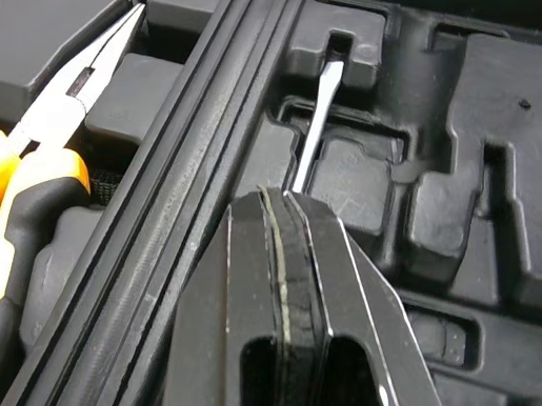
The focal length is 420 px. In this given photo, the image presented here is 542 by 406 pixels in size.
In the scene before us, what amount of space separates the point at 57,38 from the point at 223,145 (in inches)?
2.78

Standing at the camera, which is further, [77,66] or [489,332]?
[77,66]

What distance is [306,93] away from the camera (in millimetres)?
135

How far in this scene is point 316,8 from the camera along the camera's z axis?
0.467 ft

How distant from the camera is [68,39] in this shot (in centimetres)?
13.1

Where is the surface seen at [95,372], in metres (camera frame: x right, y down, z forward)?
(-0.035, 0.034, 0.082)

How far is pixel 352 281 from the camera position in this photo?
2.49 inches

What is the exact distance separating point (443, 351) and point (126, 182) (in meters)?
0.088

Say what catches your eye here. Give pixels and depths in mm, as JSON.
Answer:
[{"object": "thin steel shaft", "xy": [317, 116], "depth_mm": 124}]

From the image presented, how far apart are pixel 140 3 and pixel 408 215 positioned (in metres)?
0.114

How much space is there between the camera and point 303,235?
7.1 cm

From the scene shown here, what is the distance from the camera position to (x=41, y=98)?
122 millimetres

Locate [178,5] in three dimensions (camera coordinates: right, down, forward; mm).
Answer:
(-31, -66, 138)

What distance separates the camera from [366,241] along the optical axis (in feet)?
0.341

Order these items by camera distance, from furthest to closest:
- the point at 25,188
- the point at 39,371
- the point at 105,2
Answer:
the point at 105,2
the point at 25,188
the point at 39,371

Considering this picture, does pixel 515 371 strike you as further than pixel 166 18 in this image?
No

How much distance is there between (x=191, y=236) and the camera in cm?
9.6
